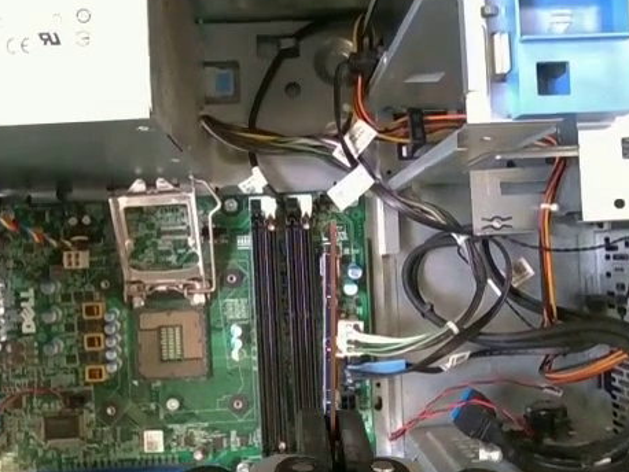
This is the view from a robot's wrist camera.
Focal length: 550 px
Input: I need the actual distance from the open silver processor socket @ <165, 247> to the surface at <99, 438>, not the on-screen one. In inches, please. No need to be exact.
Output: 5
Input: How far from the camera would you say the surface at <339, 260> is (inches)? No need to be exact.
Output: 13
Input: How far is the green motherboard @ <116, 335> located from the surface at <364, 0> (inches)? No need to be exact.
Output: 9
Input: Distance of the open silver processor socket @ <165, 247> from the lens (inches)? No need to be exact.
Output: 13
